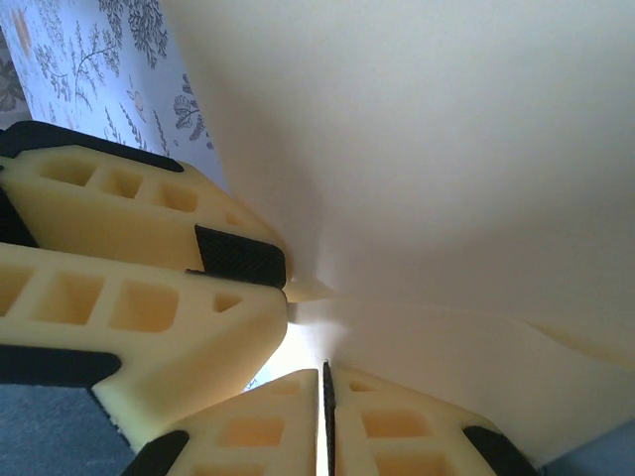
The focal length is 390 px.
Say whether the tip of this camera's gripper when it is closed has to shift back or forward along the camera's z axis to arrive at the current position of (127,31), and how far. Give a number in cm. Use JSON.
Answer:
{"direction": "forward", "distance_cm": 4.3}

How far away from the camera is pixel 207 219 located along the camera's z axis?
90 mm

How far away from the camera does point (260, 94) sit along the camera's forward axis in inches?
3.39

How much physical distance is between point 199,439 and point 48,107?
0.40 m

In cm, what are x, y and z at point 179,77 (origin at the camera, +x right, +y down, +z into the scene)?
(-4.2, -4.8, 11.6)

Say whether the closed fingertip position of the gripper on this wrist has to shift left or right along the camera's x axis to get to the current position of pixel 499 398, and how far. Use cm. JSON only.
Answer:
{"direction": "right", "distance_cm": 2.7}

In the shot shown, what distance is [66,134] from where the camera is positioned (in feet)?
0.31

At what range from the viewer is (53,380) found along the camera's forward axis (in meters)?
0.05

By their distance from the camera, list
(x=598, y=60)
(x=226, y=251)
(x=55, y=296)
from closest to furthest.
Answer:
(x=598, y=60), (x=55, y=296), (x=226, y=251)

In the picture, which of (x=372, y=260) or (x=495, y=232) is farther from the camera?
(x=372, y=260)

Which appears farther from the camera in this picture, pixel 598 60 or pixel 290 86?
pixel 290 86

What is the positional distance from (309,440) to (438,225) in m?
0.04

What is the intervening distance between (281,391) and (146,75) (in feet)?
0.39

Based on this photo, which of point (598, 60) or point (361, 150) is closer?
point (598, 60)

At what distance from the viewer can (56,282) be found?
0.210 feet

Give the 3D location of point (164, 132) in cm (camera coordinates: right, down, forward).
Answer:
(-5.6, -3.8, 13.9)

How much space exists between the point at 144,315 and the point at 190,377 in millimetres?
17

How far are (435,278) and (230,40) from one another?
70 mm

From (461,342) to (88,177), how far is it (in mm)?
89

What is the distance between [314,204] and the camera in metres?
0.08

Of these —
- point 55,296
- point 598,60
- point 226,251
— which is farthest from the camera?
point 226,251

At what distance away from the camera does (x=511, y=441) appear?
62 millimetres

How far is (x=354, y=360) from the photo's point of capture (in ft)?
0.29

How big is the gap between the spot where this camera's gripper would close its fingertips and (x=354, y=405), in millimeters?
24

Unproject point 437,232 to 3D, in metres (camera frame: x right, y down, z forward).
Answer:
(0.018, -0.001, 0.061)

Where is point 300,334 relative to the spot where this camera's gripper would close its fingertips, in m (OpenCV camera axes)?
(-0.007, -0.009, 0.012)

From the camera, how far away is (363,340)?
0.08 m
